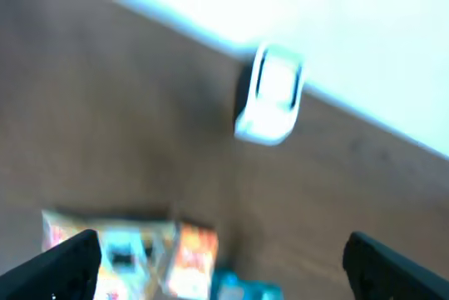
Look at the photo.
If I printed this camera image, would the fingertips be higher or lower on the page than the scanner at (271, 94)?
Lower

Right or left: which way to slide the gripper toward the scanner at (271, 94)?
Right

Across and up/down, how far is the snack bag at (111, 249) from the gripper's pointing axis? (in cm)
Left 11.2 cm / down 13.9 cm

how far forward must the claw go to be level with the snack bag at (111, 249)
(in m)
Roughly 0.131 m

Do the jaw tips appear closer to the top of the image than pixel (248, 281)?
Yes

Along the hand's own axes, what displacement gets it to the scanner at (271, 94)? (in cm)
Right 7.6 cm / down 3.2 cm / forward 33.5 cm

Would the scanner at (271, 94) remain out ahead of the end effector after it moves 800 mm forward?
No

